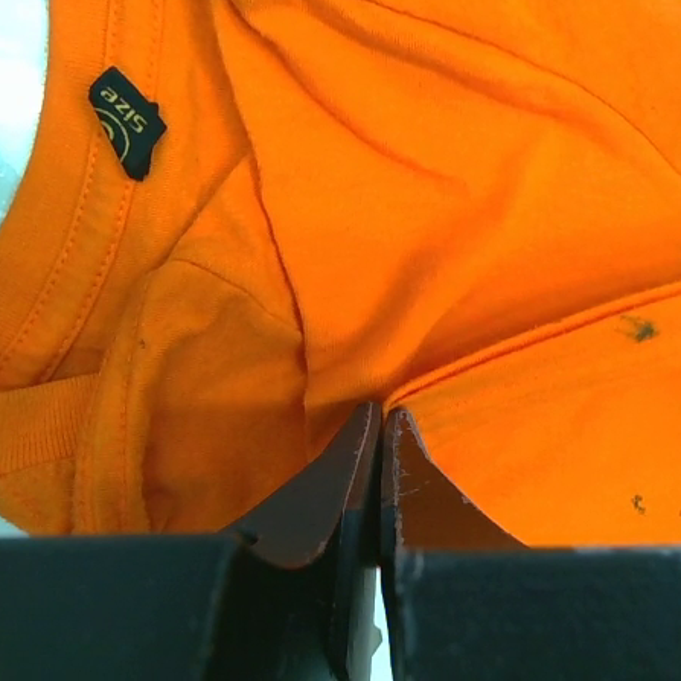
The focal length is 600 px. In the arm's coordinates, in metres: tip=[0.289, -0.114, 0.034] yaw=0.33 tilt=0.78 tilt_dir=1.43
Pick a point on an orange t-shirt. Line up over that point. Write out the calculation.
Orange t-shirt: pixel (514, 194)
Spot straight below the gripper: (365, 403)
Error right in the picture ≈ 0.043 m
Error up in the picture ≈ 0.056 m
Picture right, in the arm's axes = (cos(yaw), sin(yaw)) = (cos(0.33), sin(0.33)) = (0.946, 0.324)
Picture up, in the arm's axes = (-sin(yaw), cos(yaw)) = (-0.324, 0.946)
Move = error right × picture right + error up × picture up = 0.043 × (0.946, 0.324) + 0.056 × (-0.324, 0.946) = (0.023, 0.067) m
Target = tip + move = (0.289, -0.114) + (0.023, 0.067) = (0.312, -0.047) m
Distance to move = √(0.023² + 0.067²) = 0.071 m
Lined up already (within 0.02 m)? 0.071 ≥ 0.02, so no
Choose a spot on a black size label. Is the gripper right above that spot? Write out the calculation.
Black size label: pixel (134, 125)
Spot straight below the gripper: (365, 403)
Error right in the picture ≈ -0.053 m
Error up in the picture ≈ 0.069 m
Picture right, in the arm's axes = (cos(yaw), sin(yaw)) = (cos(0.33), sin(0.33)) = (0.946, 0.324)
Picture up, in the arm's axes = (-sin(yaw), cos(yaw)) = (-0.324, 0.946)
Move = error right × picture right + error up × picture up = -0.053 × (0.946, 0.324) + 0.069 × (-0.324, 0.946) = (-0.072, 0.048) m
Target = tip + move = (0.289, -0.114) + (-0.072, 0.048) = (0.217, -0.066) m
Distance to move = √((-0.072)² + 0.048²) = 0.087 m
Lined up (within 0.02 m)? 0.087 ≥ 0.02, so no
